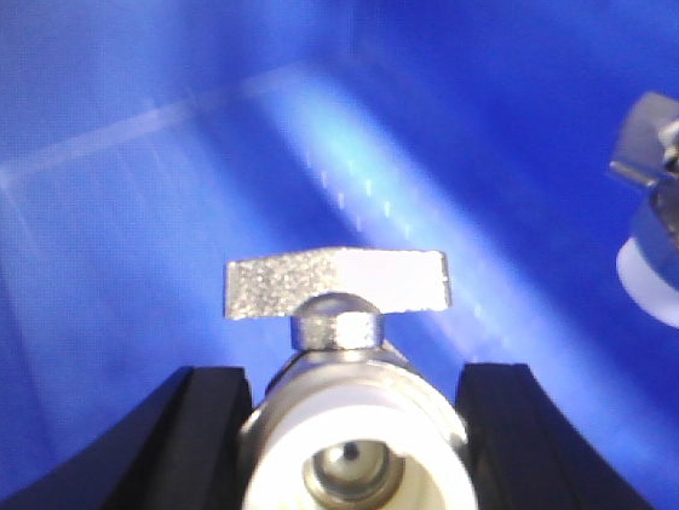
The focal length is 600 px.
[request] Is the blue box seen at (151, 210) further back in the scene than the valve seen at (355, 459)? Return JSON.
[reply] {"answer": true}
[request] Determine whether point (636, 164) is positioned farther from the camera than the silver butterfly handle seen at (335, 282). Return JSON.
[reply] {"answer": true}
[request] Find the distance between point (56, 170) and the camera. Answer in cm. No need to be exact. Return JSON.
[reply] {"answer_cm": 36}
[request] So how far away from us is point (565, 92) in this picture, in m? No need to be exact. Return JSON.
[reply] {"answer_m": 0.31}
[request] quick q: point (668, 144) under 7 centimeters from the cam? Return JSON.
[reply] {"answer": false}
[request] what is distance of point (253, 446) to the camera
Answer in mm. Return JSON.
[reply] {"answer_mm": 98}
